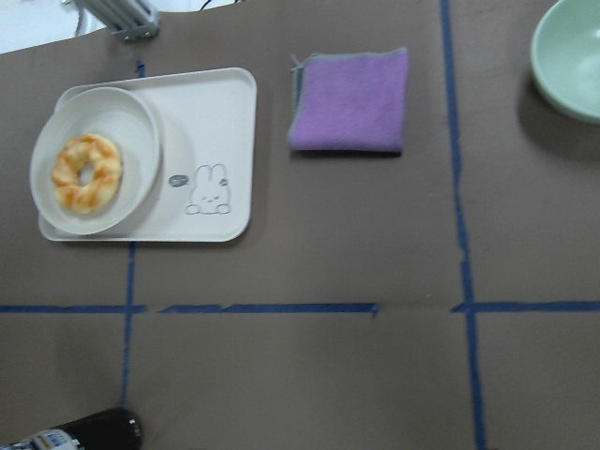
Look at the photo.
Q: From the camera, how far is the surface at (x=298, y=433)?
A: 17.7 inches
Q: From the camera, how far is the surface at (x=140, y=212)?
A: 21.8 inches
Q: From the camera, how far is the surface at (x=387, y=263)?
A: 17.9 inches
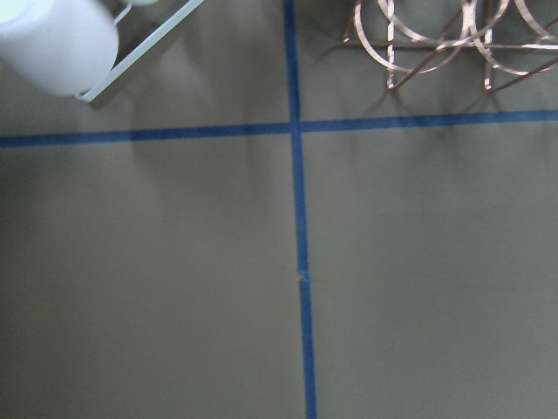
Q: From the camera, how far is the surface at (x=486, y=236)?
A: 14.6 inches
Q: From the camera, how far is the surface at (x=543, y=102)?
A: 14.4 inches
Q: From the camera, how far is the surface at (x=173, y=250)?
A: 14.4 inches
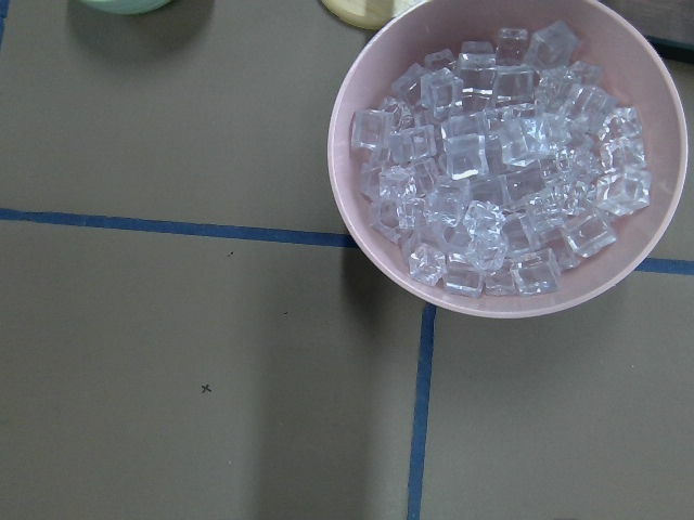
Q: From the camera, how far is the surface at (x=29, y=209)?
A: 16.8 inches
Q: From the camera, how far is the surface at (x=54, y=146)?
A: 17.0 inches
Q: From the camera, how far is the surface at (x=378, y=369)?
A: 15.0 inches
